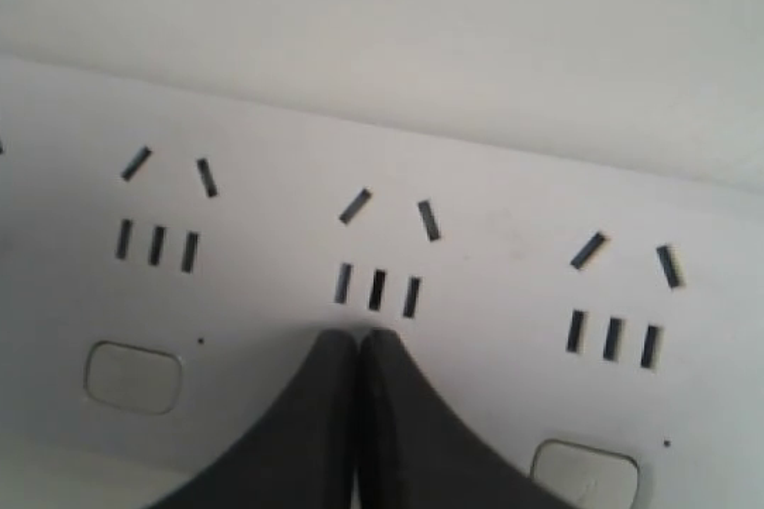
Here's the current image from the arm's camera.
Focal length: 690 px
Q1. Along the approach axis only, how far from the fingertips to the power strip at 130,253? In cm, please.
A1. Something like 2.3 cm.

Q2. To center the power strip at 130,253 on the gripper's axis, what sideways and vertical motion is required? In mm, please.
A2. The gripper should go 43 mm left and 21 mm up.

